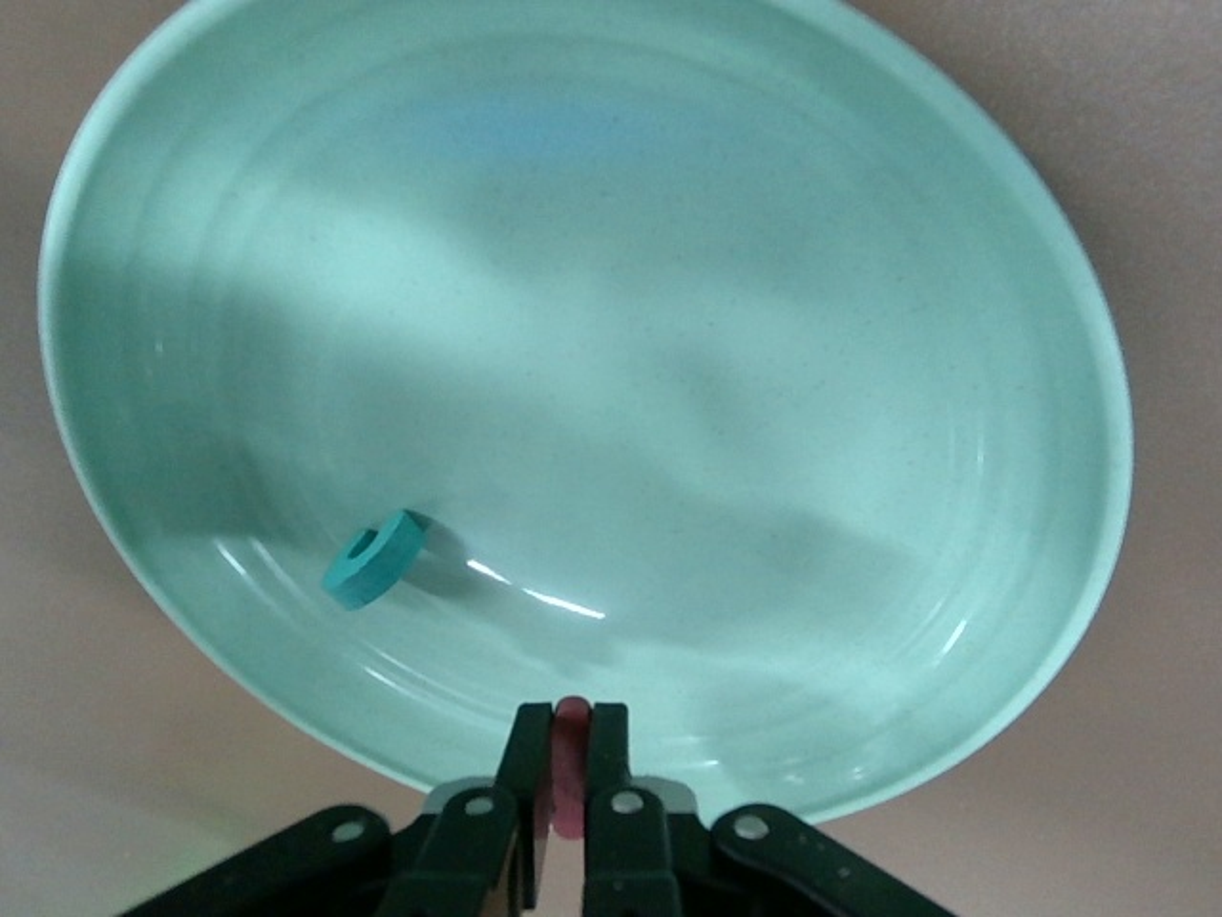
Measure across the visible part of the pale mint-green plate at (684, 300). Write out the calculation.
True size ≈ 18.2 cm
Opposite edges: (58, 409), (1127, 409)
Apparent size = 1127 - 58 = 1069 px
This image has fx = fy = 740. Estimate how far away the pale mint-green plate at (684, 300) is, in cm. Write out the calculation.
Distance from the camera = focal length · true size / apparent size = 740 · 18.2 / 1069 = 12.6 cm
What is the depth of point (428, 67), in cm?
10.9
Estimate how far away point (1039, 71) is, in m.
0.106
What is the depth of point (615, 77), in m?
0.108
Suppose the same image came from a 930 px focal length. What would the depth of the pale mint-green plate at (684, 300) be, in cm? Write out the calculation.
Distance from the camera = focal length · true size / apparent size = 930 · 18.2 / 1069 = 15.8 cm
